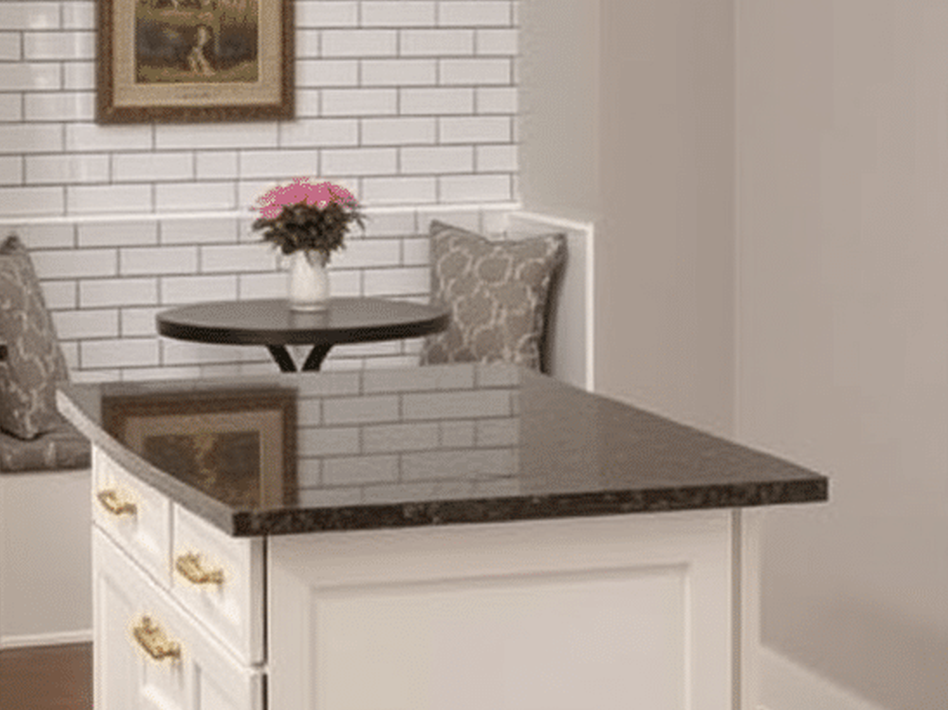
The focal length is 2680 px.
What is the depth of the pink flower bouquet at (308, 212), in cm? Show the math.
Opposite edges: (253, 217), (363, 217)
Real size ≈ 25.2 cm
Apparent size = 363 - 253 = 110 px
Distance from the camera = focal length * real size / apparent size = 2680 * 25.2 / 110 = 614.0 cm
